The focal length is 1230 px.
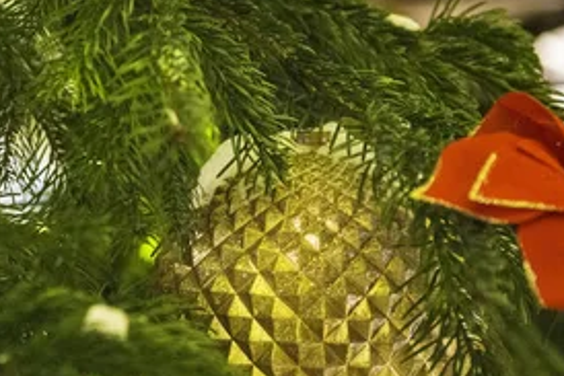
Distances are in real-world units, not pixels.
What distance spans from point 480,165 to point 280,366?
0.11 metres

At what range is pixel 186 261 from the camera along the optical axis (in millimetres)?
464

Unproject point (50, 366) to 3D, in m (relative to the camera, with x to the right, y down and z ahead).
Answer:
(-0.06, 0.05, 0.33)

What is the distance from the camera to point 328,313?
0.44m

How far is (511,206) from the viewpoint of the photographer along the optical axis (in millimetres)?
396

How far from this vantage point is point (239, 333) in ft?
1.48

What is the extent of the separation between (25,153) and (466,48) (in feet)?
0.65

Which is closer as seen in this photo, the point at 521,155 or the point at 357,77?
the point at 521,155

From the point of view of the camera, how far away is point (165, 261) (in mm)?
470

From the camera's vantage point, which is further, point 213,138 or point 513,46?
point 513,46

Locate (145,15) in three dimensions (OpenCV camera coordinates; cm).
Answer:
(-5, -6, 44)

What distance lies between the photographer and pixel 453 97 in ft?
1.68

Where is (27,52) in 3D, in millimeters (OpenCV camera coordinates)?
(-107, -57, 515)

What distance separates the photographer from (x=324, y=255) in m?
0.45

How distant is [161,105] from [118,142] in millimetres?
28

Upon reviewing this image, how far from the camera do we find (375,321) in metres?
0.45

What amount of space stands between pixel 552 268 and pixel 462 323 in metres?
0.04

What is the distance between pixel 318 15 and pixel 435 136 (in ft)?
0.35

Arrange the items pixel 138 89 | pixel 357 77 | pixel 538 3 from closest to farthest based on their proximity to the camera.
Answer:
pixel 138 89, pixel 357 77, pixel 538 3

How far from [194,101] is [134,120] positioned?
28 millimetres

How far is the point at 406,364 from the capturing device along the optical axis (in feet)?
1.50

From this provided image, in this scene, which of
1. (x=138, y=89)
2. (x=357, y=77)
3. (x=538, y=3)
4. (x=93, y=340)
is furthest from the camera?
(x=538, y=3)

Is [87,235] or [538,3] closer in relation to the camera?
[87,235]
